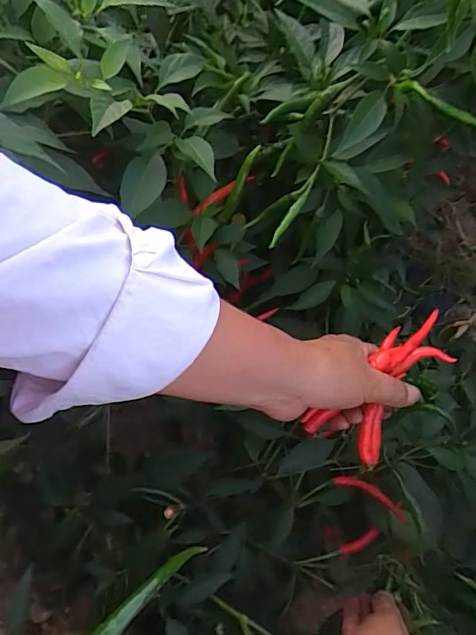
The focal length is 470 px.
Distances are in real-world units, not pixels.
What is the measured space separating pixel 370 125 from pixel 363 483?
0.359m

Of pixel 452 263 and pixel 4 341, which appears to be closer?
pixel 4 341

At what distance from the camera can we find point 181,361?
0.259m

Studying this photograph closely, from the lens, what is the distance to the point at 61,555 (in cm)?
45.1

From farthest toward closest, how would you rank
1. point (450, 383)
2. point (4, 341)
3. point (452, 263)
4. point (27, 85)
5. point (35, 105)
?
point (452, 263) > point (450, 383) > point (35, 105) > point (27, 85) > point (4, 341)

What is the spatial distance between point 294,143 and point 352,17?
0.085 m

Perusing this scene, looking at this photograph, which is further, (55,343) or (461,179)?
(461,179)

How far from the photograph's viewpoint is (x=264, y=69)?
428 millimetres

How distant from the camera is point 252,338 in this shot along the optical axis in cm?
28.7

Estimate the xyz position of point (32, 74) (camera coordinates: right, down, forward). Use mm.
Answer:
(-120, -142, 274)

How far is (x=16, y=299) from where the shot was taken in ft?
0.689

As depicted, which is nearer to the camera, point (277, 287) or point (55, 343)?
point (55, 343)

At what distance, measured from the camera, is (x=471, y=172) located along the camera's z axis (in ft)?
2.566

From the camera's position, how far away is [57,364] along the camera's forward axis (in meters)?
0.241

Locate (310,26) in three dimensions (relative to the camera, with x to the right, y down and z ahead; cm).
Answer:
(6.1, -24.5, 39.6)

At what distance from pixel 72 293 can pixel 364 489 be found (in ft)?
1.288

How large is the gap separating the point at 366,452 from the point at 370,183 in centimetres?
21.4

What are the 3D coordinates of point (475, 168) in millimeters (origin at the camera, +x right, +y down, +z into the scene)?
(392, -246, 781)

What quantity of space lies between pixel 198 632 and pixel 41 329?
36.3cm

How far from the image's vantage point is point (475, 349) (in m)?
0.701

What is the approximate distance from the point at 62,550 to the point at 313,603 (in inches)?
13.59

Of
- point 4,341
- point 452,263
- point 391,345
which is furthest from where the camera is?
point 452,263

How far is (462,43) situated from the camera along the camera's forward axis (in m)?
0.304
